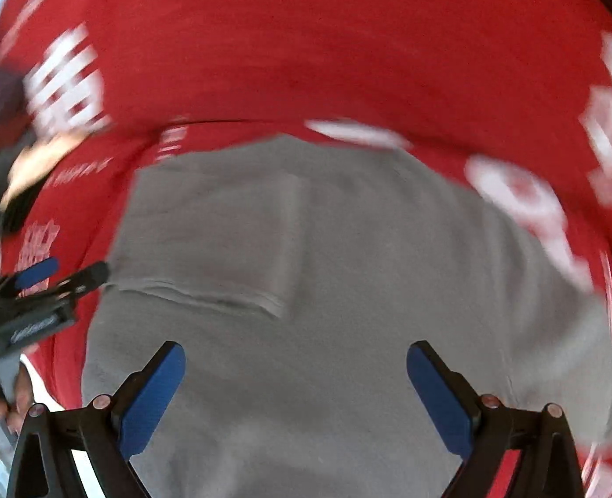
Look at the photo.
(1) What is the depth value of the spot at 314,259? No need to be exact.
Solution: approx. 9 inches
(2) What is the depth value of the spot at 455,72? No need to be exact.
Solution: approx. 7 inches
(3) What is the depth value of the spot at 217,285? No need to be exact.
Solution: approx. 9 inches
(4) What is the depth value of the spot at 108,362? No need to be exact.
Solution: approx. 9 inches
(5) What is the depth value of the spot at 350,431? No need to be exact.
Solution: approx. 7 inches
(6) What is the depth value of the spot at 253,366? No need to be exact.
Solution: approx. 8 inches
